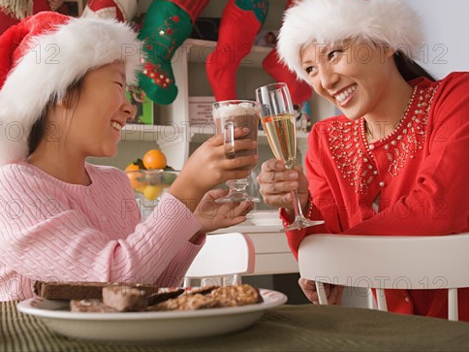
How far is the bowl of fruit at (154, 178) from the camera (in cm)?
229.9
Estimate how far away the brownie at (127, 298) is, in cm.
47.2
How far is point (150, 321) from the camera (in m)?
0.442
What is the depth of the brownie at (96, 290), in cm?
55.7
